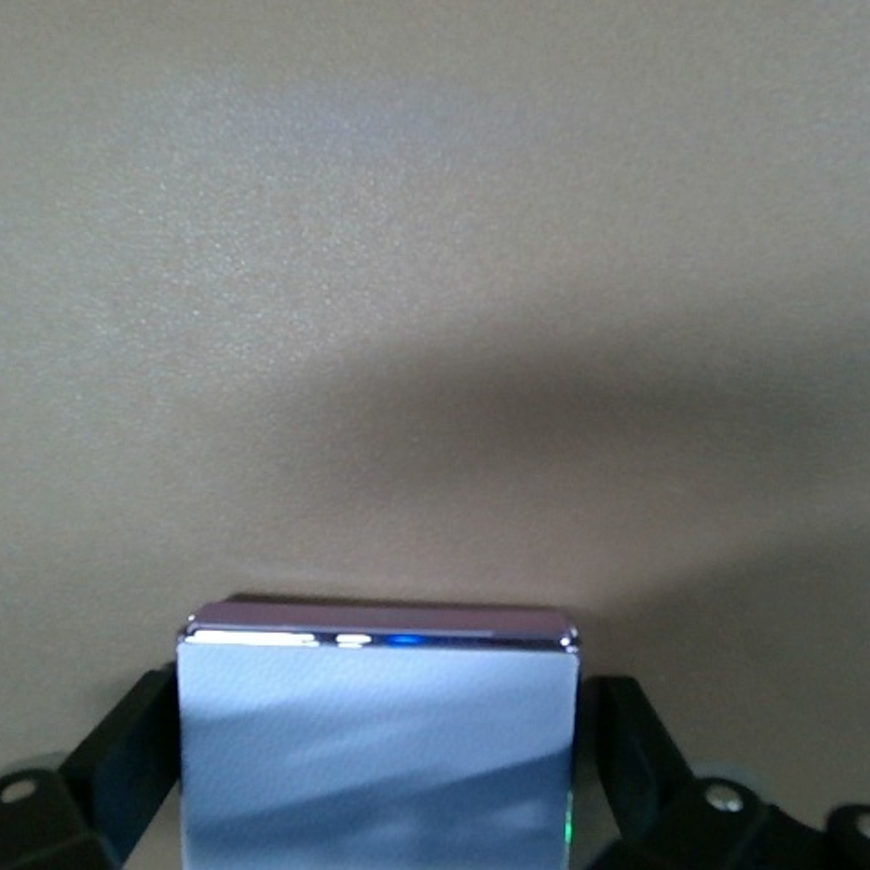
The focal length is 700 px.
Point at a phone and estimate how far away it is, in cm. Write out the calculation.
Pixel: (372, 738)
Edges: (182, 734), (573, 734)
Apparent size = 573 − 182 = 391 px
Actual size ≈ 7.2 cm
Distance = focal length × actual size ÷ apparent size = 700 × 7.2 ÷ 391 = 12.9 cm
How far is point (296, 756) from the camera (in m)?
0.128
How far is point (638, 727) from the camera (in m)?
0.124
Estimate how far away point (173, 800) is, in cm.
14.7
